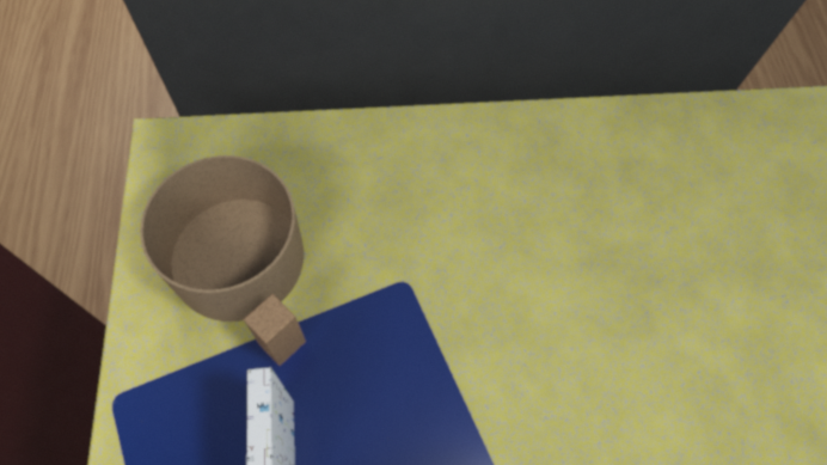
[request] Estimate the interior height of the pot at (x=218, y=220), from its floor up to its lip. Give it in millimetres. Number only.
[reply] 71
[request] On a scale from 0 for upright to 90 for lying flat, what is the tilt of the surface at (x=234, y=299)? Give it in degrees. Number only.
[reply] 1
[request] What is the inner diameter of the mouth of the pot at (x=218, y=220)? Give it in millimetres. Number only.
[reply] 114
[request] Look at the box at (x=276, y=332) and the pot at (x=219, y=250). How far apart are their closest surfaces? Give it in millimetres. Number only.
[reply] 15
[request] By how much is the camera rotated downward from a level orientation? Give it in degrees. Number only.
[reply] 65
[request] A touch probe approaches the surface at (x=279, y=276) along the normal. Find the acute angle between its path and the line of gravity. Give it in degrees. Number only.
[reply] 89
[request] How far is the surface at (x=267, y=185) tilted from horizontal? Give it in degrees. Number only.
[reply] 89
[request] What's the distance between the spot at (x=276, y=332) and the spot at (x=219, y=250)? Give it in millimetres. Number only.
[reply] 132
